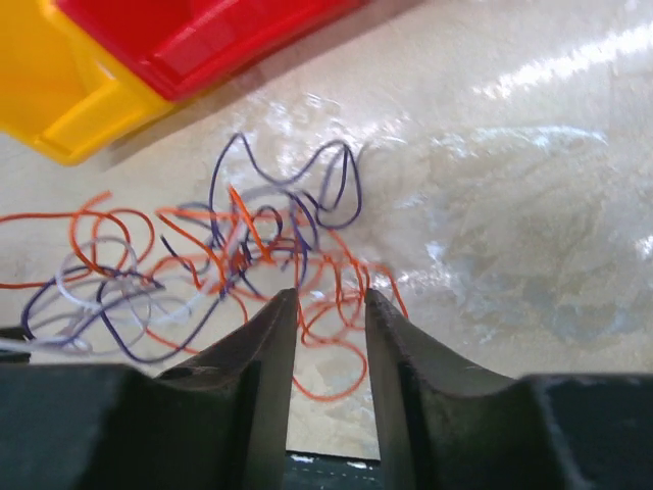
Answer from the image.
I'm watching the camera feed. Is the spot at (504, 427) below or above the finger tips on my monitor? below
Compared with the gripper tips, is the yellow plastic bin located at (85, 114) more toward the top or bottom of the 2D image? top
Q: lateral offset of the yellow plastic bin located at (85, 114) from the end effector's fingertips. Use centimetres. 15 centimetres to the left
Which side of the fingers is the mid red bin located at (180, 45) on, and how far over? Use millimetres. 74 millimetres to the left
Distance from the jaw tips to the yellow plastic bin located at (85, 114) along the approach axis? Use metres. 0.14 metres
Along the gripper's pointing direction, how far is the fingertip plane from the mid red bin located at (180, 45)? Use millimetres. 120 millimetres
